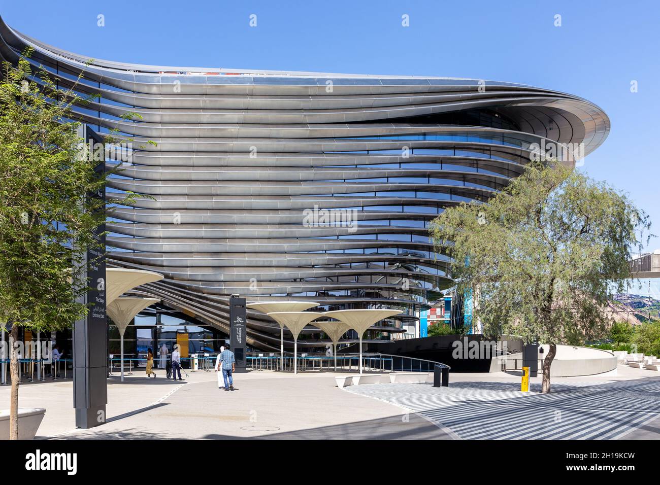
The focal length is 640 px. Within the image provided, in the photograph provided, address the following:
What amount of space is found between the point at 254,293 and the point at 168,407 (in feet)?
112

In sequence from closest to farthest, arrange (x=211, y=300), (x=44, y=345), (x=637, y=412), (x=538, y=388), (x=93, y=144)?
(x=93, y=144)
(x=637, y=412)
(x=538, y=388)
(x=44, y=345)
(x=211, y=300)

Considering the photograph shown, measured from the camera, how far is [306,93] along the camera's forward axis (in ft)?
177

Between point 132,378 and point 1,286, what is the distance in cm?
2491

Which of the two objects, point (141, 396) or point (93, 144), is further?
point (141, 396)

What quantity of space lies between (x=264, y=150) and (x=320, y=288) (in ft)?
40.1

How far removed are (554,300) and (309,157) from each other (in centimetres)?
3120

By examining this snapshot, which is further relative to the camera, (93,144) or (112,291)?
(112,291)

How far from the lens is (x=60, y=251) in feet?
34.2

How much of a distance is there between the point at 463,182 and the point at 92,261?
152ft

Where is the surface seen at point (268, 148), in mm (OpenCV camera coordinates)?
(-5053, -7779, 53188)

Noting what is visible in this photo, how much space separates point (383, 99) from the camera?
54.1m

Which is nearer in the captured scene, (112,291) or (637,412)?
(637,412)

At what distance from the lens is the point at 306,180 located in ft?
175

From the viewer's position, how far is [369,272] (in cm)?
5341

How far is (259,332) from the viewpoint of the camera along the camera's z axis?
53281mm

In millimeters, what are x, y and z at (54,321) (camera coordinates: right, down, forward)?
(-4465, 1280, 10438)

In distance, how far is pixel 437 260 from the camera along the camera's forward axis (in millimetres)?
55344

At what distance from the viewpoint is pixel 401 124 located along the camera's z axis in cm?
5538

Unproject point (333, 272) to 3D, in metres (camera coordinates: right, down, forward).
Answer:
(0.27, 2.49, 52.97)

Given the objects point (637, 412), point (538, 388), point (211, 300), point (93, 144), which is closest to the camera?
point (93, 144)

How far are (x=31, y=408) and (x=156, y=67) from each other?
64.8 meters
